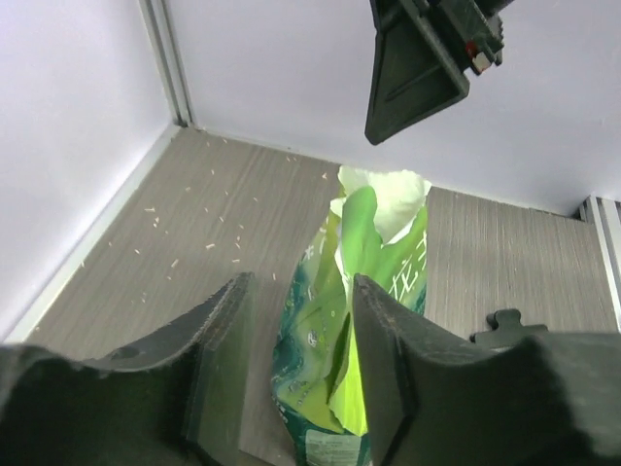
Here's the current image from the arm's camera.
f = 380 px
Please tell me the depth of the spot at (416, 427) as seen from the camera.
Approx. 6.7 cm.
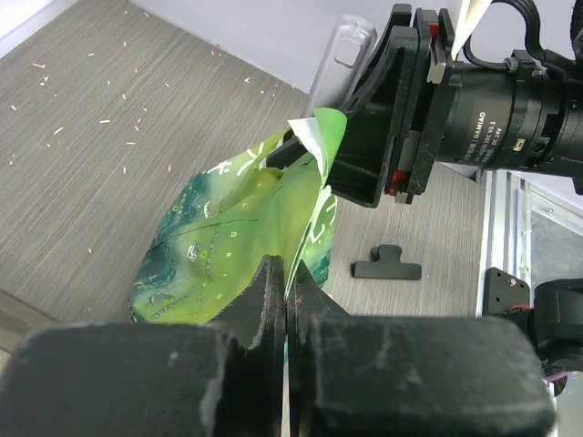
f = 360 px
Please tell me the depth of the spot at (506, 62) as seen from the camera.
Approx. 18.8 cm.
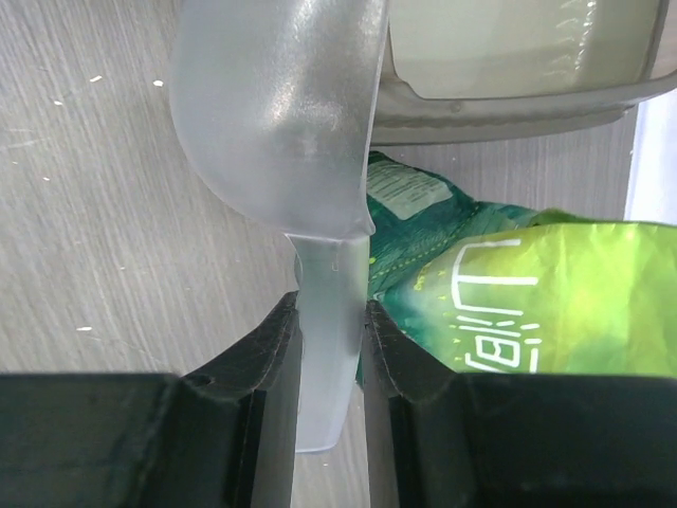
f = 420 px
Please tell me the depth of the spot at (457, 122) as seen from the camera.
Approx. 28.1 cm.
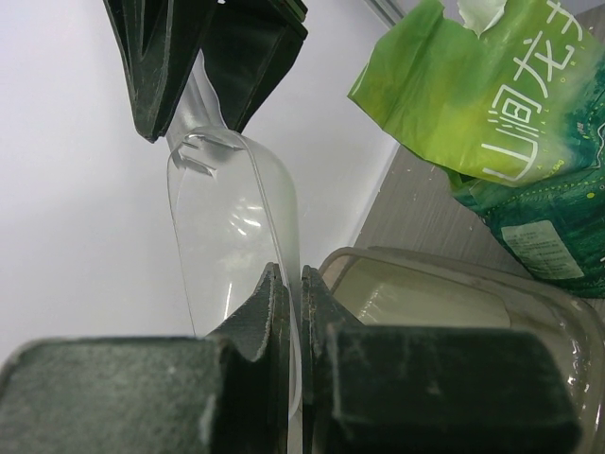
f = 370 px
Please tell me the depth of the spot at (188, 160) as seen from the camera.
Approx. 17.2 cm.
